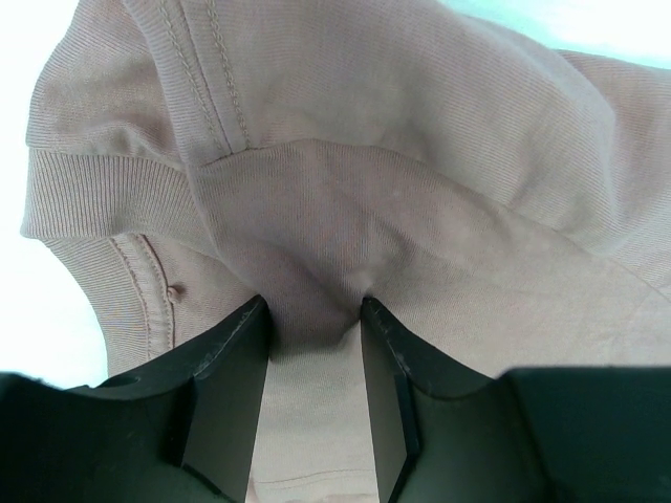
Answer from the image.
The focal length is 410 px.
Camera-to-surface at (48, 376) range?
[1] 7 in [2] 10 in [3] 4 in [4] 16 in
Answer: 1
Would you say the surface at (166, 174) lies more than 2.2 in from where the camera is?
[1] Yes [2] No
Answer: 1
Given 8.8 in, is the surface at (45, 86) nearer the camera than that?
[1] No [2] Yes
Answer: 2
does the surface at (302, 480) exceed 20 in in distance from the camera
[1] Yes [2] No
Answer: 2
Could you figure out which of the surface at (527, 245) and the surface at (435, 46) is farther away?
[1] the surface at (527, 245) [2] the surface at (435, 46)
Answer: 1
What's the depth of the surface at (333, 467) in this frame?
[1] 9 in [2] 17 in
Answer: 1
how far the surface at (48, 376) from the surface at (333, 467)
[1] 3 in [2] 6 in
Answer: 2
